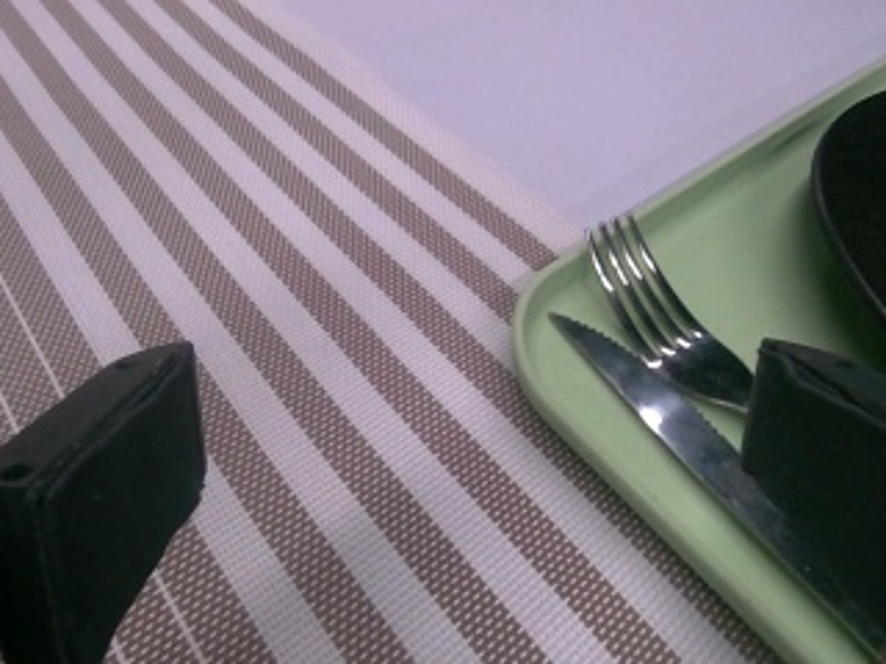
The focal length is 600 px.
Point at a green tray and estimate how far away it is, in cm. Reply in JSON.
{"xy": [729, 228], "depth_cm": 20.8}
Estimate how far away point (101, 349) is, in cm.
16.9
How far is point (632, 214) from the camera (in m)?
0.196
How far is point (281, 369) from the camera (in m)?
0.169
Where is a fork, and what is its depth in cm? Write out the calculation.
Position in the image: (685, 352)
Endpoints: (595, 232), (727, 406)
Size in pixels = sqrt((727 - 595)**2 + (406 - 232)**2) = 218 px
True size ~ 6.4 cm
Depth = focal length * true size / size in pixels = 600 * 6.4 / 218 = 17.6 cm
